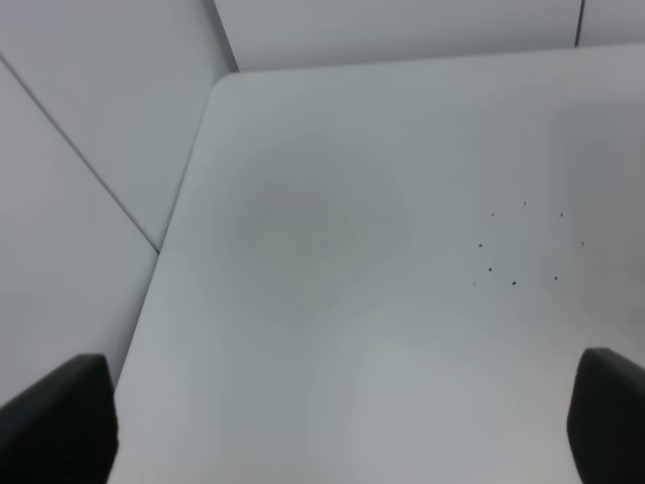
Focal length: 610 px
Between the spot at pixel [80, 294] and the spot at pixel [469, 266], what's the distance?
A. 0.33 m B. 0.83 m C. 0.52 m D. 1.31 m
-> A
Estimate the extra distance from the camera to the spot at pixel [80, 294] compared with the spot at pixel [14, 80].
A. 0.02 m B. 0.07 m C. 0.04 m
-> B
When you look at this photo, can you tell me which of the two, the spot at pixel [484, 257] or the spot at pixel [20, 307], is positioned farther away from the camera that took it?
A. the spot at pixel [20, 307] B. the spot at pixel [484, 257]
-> B
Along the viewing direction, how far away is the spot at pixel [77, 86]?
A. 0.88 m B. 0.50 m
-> B
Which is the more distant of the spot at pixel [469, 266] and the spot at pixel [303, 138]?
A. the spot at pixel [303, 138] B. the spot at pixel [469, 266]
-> A
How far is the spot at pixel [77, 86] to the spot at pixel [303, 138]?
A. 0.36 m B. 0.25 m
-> B
